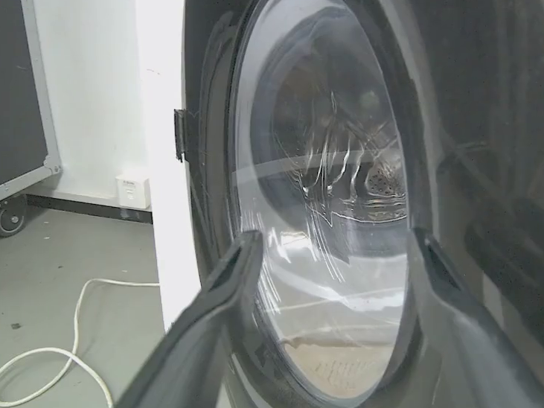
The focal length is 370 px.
1. Depth reading at pixel (176, 240)? Report lengths in metres. Round it. Return JSON.
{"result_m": 0.6}
2. farther from camera: pixel (173, 159) or pixel (123, 238)? Return JSON.
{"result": "pixel (123, 238)"}
3. Estimate depth: pixel (19, 380). Report lengths in metres. Round it. Return JSON.
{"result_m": 0.7}
4. Give me the depth of pixel (103, 129). Report lengths in metres. Round it. Return JSON.
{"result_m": 1.2}
5. Measure pixel (103, 129) to pixel (176, 240), straight line. Report lengths in metres. Round it. Return JSON.
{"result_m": 0.8}
6. Less than 2.6 m between the lens and pixel (30, 228)? Return JSON.
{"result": true}
7. If I'm looking through this camera, how far away is pixel (64, 203)? Report lengths in metres. Round it. Return JSON.
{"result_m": 1.3}
